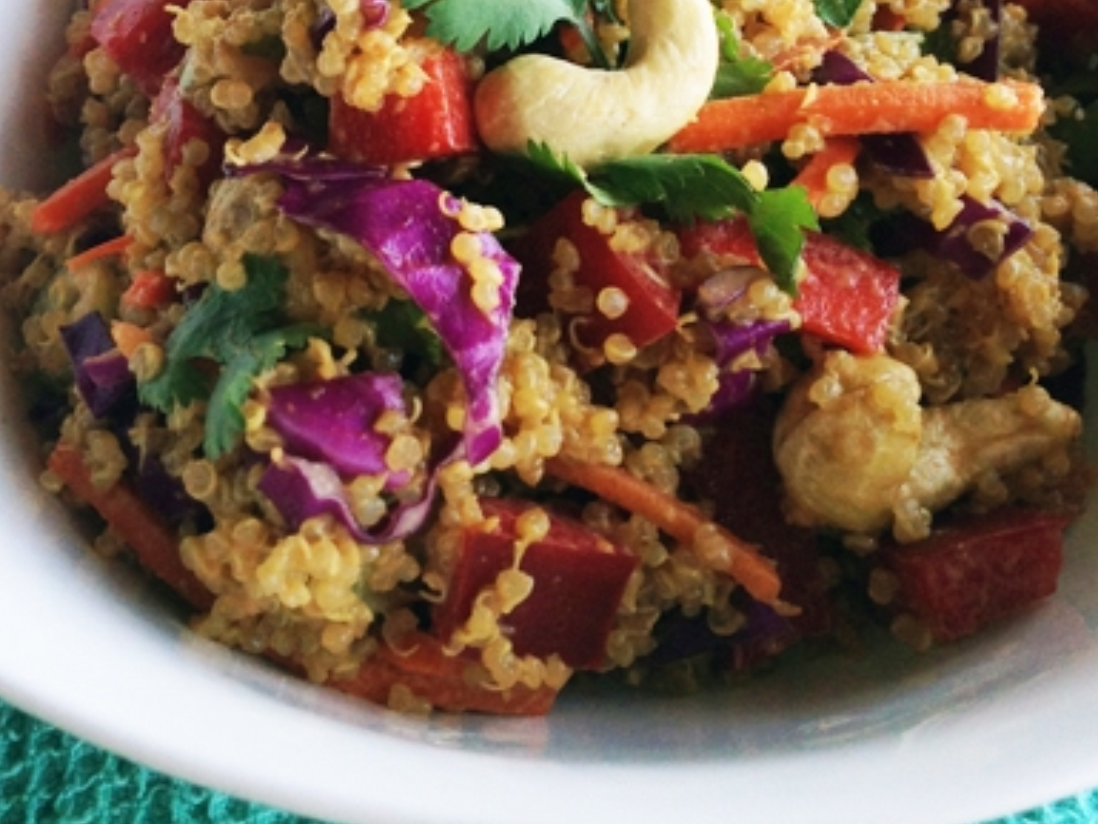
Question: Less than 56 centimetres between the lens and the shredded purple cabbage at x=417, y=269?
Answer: yes

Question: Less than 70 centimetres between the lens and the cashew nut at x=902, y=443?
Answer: yes

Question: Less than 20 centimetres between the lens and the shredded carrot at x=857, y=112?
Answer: no

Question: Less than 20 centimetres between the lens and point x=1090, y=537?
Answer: no

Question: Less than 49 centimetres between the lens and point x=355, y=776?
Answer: yes

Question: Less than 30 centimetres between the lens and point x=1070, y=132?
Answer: no

